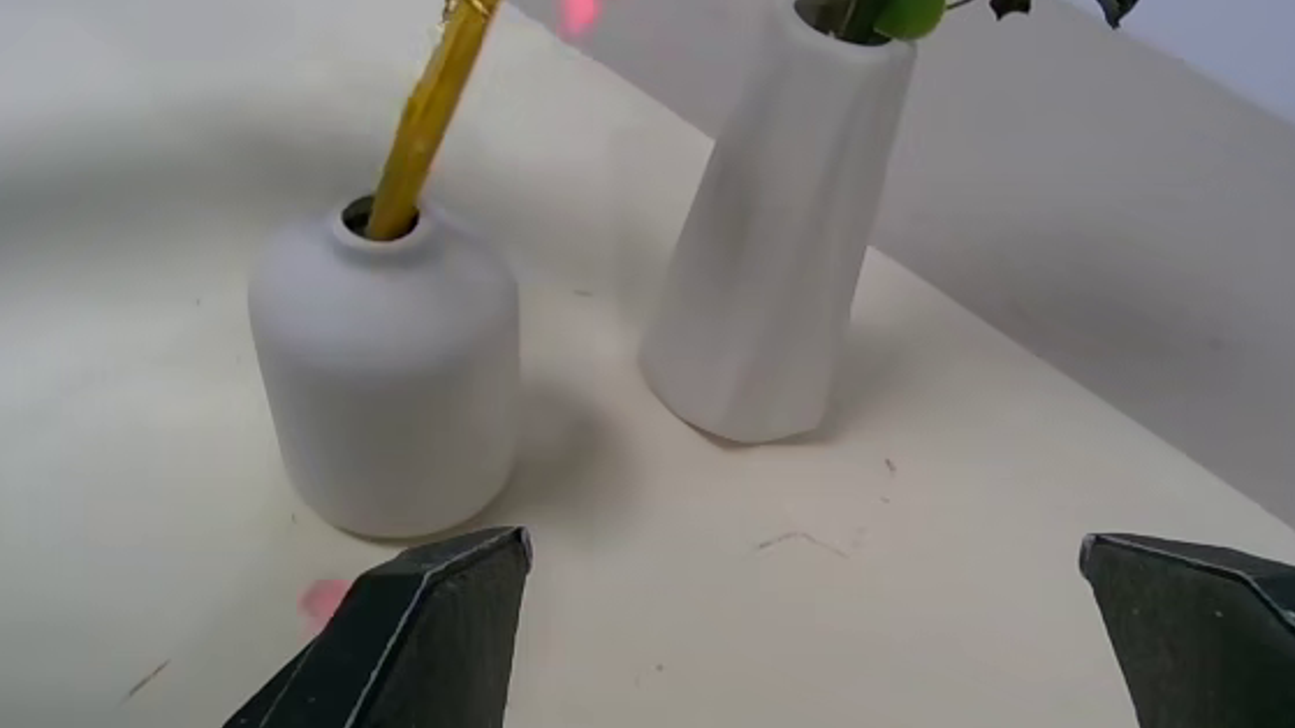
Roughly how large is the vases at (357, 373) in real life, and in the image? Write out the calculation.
Actual size ≈ 6.7 cm
Endpoints: (262, 376), (519, 369)
Size in the image = √((519 - 262)² + (376 - 369)²) = 257 px
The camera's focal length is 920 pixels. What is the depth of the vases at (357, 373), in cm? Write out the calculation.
Distance = focal length × actual size / size in the image = 920 × 6.7 / 257 = 24.0 cm
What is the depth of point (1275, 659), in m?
0.070
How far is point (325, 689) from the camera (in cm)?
6.4
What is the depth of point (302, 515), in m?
0.283
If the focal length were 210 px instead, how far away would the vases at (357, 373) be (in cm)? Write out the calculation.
Distance = focal length × actual size / size in the image = 210 × 6.7 / 257 = 5.5 cm
